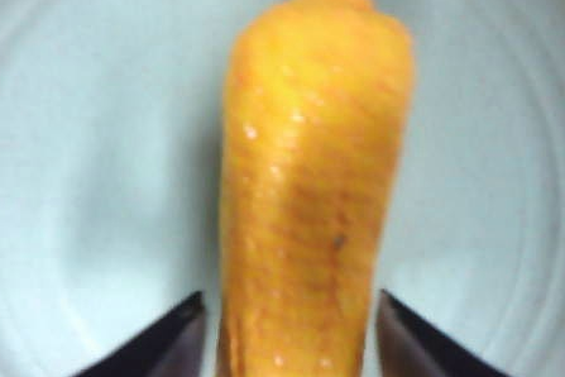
The lateral correction needed for the plate at <60, 29> is to the left.
Looking through the camera, the plate at <60, 29> is about 13.4 centimetres away.
To line the gripper up with the plate at <60, 29> in its own frame, it must move 6.0 centimetres up.
